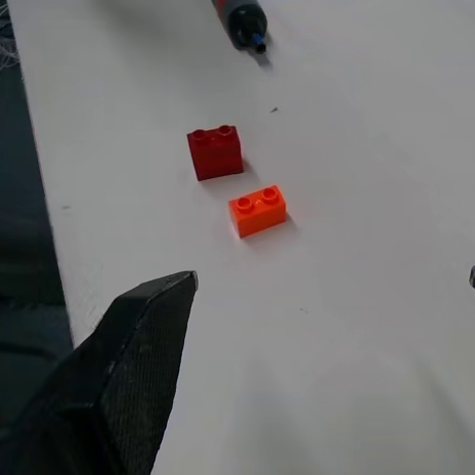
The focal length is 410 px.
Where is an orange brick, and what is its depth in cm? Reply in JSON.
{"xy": [257, 210], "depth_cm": 23.6}
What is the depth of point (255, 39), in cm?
32.4
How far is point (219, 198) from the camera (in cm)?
26.0
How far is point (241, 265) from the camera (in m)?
0.235
